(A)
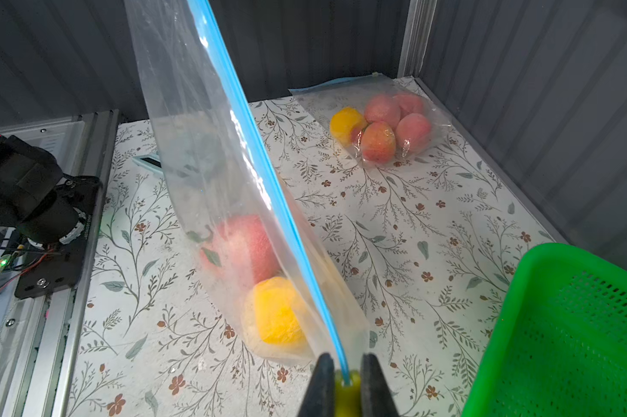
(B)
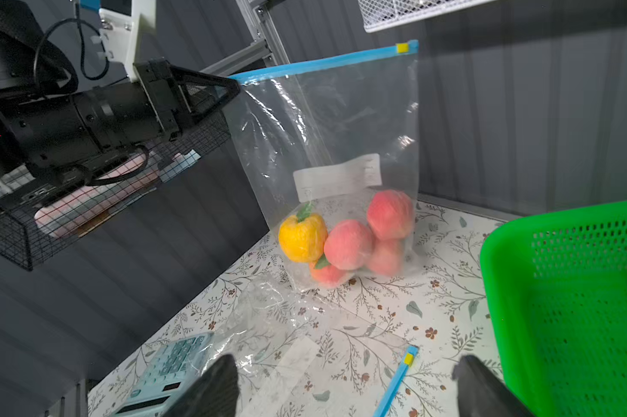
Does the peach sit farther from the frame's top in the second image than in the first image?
yes
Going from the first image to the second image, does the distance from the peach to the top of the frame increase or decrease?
increase
